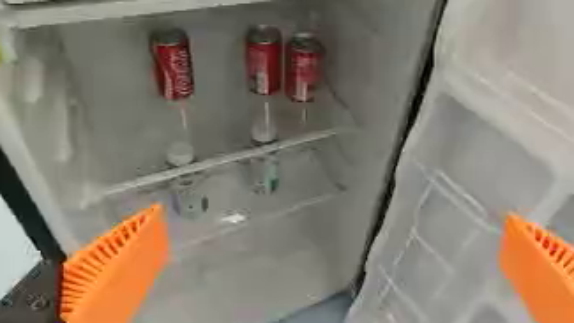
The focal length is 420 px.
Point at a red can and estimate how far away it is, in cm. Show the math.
Location: (172, 60)
Opposite edges: (167, 28), (177, 98)
Apparent size = √((177 - 167)² + (98 - 28)²) = 71 px
Actual size ≈ 10.6 cm
Depth = focal length × actual size / apparent size = 420 × 10.6 / 71 = 62.7 cm
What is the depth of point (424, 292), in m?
0.565
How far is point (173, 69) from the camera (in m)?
0.632
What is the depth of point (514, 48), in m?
0.402
